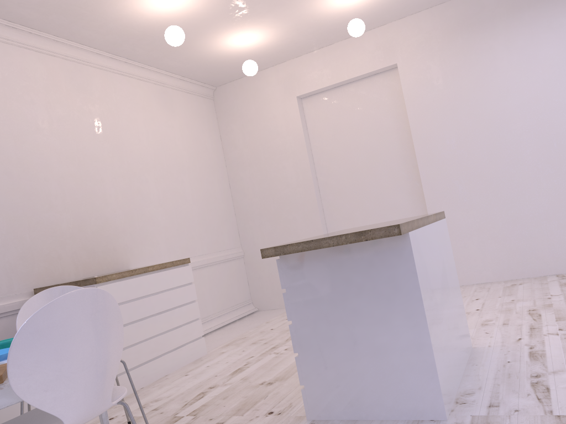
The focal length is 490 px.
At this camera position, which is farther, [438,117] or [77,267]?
[438,117]

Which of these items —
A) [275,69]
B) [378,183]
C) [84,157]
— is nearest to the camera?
[84,157]

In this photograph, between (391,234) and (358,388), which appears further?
(358,388)

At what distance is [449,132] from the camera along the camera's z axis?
512 centimetres

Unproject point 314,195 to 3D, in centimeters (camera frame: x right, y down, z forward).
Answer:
(38, -19, 583)

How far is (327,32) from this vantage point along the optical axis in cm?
529

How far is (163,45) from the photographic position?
15.8 ft

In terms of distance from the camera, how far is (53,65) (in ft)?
13.9

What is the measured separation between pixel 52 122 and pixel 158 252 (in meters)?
1.58

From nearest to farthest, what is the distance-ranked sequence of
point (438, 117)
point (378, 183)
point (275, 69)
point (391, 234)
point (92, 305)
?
point (92, 305), point (391, 234), point (438, 117), point (378, 183), point (275, 69)

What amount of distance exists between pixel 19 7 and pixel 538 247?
4.99 m

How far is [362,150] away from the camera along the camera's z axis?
5686 mm

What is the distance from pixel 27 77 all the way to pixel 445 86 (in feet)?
12.9

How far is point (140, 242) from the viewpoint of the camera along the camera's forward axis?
474 centimetres

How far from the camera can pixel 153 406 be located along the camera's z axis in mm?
3014

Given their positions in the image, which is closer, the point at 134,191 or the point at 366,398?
the point at 366,398

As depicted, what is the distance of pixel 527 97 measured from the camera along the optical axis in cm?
478

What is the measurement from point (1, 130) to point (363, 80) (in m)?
3.73

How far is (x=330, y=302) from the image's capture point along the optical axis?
2250 mm

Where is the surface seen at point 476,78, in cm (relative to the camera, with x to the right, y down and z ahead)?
(196, -136, 498)

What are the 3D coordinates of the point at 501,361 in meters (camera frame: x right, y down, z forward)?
(1.17, 0.80, 2.61)

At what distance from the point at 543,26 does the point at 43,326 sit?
198 inches

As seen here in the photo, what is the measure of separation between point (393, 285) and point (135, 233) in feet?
10.5
